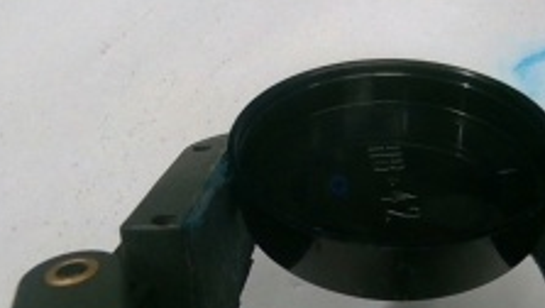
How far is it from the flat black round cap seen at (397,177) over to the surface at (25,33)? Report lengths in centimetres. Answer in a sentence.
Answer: A straight line from the flat black round cap seen at (397,177) to the surface at (25,33) would be 19.1 cm long.
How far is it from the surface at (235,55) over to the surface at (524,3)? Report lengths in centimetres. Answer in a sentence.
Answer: A straight line from the surface at (235,55) to the surface at (524,3) would be 10.1 cm long.
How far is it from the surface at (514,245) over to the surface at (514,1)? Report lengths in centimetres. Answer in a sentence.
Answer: A straight line from the surface at (514,245) to the surface at (514,1) would be 13.5 cm long.
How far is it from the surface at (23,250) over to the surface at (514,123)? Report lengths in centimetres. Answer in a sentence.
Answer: A straight line from the surface at (23,250) to the surface at (514,123) would be 14.9 cm long.
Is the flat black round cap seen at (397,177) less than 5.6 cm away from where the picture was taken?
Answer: no
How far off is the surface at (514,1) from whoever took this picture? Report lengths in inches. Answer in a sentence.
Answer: From where the picture was taken, the surface at (514,1) is about 6.9 in away.
